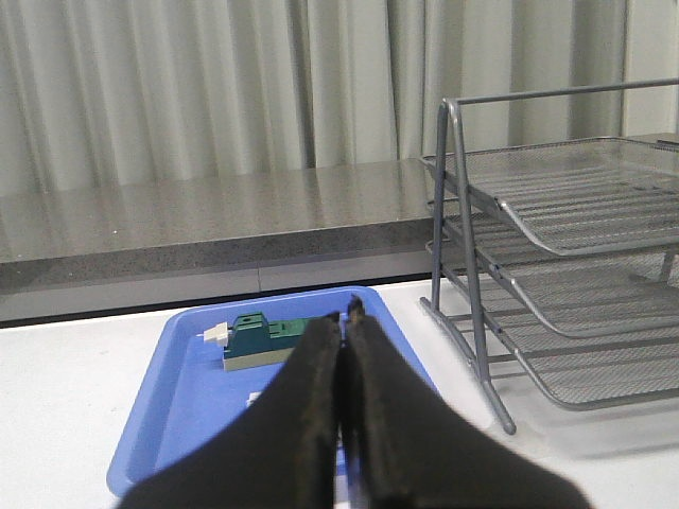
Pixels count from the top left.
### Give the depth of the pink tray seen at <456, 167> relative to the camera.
No pink tray visible

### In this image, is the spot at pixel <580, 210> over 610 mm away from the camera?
No

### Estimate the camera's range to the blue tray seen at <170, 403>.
504 mm

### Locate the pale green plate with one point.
Not found

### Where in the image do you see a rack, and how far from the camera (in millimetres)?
<572, 245>, 392 mm

